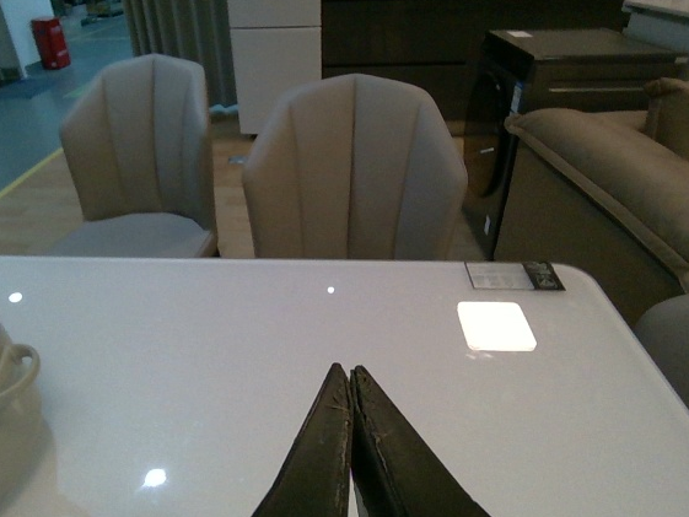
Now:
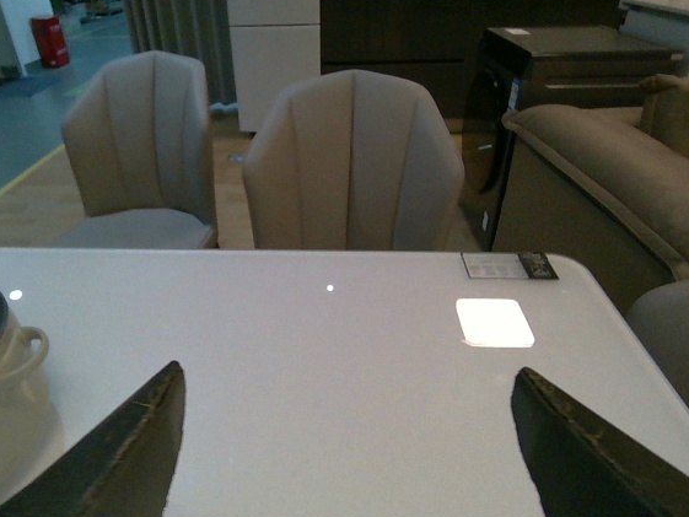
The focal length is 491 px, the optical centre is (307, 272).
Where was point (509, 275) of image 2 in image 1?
[514, 286]
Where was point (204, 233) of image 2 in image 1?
[204, 239]
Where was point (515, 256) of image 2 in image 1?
[520, 265]
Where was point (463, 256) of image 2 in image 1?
[467, 265]
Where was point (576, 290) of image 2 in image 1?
[583, 302]
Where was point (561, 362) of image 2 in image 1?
[569, 377]
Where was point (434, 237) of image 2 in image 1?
[436, 244]
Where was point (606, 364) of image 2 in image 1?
[614, 378]
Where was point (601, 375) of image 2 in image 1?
[609, 390]
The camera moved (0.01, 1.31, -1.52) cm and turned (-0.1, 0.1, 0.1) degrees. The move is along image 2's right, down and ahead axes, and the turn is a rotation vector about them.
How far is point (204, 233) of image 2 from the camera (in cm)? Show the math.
In image 1: (204, 239)
Lens distortion: small
Without the rotation = (204, 239) rotated by (0.1, -0.1, -0.1) degrees = (203, 238)
Shift in y = 238 - 233 = 5 px, too small to triangulate
Depth ≈ 142.4 cm
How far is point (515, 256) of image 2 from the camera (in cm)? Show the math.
In image 1: (520, 265)
Lens distortion: small
Without the rotation = (520, 265) rotated by (0.1, -0.1, -0.1) degrees = (519, 264)
Shift in y = 264 - 256 = 8 px, too small to triangulate
Depth ≈ 81.1 cm
